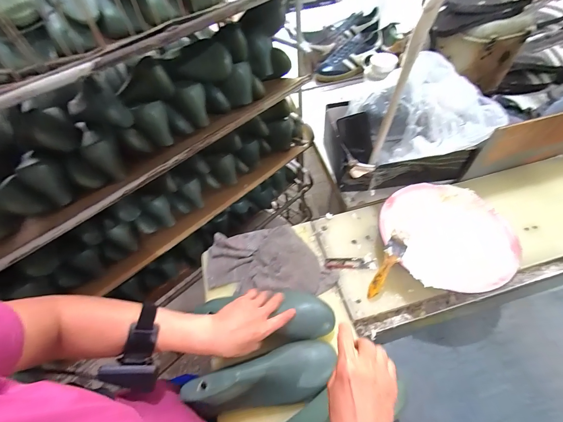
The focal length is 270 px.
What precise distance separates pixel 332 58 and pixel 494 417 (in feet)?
3.450

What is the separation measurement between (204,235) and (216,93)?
0.411 m

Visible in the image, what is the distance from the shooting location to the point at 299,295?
51.8 centimetres

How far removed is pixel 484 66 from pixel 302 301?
72.1cm

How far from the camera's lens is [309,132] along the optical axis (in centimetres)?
83.9

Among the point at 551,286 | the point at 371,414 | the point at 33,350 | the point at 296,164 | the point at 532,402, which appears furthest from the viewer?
the point at 296,164

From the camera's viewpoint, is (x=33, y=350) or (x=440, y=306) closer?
(x=33, y=350)

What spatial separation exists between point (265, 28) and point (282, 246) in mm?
481

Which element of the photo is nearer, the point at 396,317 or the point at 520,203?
the point at 396,317

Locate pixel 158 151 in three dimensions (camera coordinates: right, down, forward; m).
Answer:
(-0.266, -0.129, 0.583)

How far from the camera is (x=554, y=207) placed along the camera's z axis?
61.3 cm

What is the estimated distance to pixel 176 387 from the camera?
422mm

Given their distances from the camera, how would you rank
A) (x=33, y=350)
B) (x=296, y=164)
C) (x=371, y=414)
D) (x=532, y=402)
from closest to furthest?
(x=371, y=414) → (x=33, y=350) → (x=532, y=402) → (x=296, y=164)

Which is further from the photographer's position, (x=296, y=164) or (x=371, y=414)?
(x=296, y=164)

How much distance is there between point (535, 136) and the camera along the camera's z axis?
23.74 inches

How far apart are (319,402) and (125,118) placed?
58.2 cm

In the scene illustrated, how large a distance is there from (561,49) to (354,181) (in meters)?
0.749

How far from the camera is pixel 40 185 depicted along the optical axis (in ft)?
1.582

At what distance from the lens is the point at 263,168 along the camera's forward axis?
31.56 inches

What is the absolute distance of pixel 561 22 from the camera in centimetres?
85.2

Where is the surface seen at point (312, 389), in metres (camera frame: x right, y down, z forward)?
(0.050, 0.290, 0.437)

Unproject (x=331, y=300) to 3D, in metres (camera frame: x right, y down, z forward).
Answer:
(0.099, 0.178, 0.537)

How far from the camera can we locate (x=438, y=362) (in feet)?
1.708
